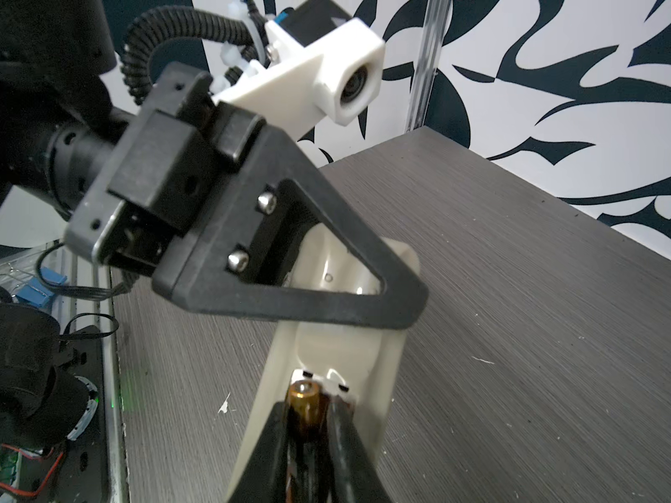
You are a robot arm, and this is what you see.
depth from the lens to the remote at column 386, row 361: 102 mm
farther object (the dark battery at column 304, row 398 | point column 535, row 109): point column 535, row 109
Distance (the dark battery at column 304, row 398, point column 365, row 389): 23 mm
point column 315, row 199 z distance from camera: 98 mm
